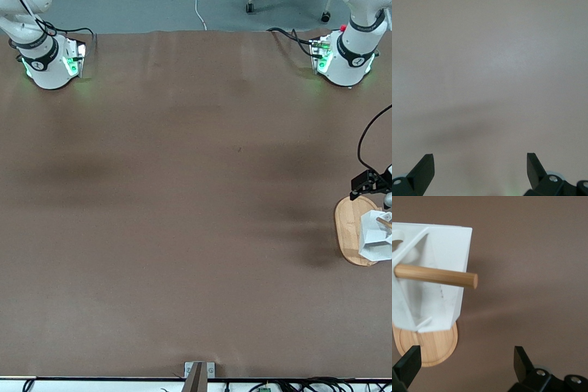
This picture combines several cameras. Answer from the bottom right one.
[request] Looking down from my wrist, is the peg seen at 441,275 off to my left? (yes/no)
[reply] yes
